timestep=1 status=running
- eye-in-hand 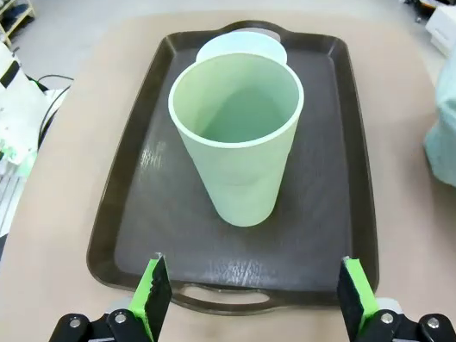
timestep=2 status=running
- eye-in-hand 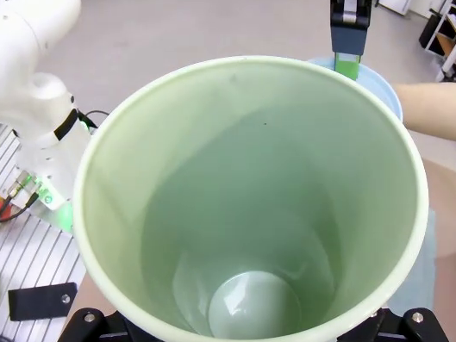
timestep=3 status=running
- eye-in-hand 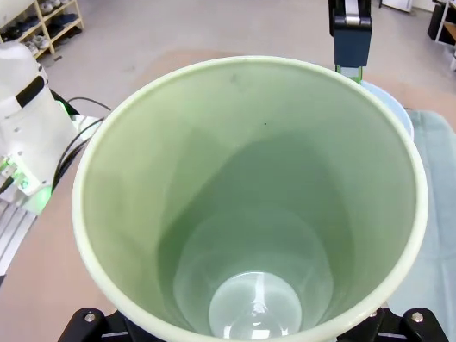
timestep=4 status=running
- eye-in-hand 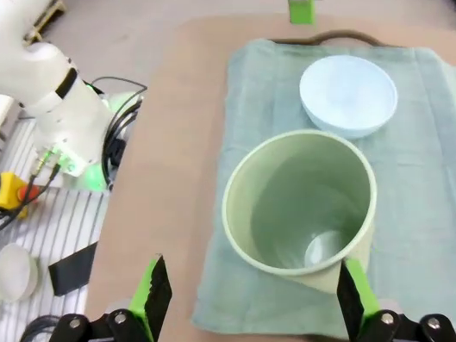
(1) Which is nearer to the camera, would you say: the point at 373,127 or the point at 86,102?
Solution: The point at 373,127
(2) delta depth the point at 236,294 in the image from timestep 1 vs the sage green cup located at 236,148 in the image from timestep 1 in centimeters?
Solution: 10.4 centimeters
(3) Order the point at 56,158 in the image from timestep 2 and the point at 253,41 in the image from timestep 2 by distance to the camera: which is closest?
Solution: The point at 56,158 in the image from timestep 2
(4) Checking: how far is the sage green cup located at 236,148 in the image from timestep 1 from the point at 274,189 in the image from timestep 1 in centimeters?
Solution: 9.6 centimeters
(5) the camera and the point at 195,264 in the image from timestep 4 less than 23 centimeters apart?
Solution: No
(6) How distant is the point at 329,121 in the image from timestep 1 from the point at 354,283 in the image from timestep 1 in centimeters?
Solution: 29.4 centimeters
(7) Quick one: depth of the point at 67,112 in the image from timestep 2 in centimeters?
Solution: 44.1 centimeters
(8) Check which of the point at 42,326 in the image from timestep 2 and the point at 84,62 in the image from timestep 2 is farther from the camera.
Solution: The point at 84,62 in the image from timestep 2
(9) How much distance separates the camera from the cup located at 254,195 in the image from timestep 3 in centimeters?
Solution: 15.0 centimeters
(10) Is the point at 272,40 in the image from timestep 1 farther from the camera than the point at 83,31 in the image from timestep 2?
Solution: No
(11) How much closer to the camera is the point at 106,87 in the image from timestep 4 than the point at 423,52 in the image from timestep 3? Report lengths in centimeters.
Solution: 32.9 centimeters
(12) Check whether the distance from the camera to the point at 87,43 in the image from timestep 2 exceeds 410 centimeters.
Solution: No
